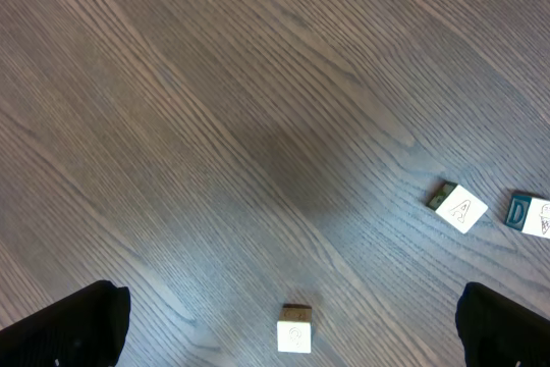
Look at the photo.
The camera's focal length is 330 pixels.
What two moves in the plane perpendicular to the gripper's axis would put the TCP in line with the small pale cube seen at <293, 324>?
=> 1.3 cm to the right, 17.6 cm down
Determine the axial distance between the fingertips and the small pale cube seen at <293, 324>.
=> 14.5 cm
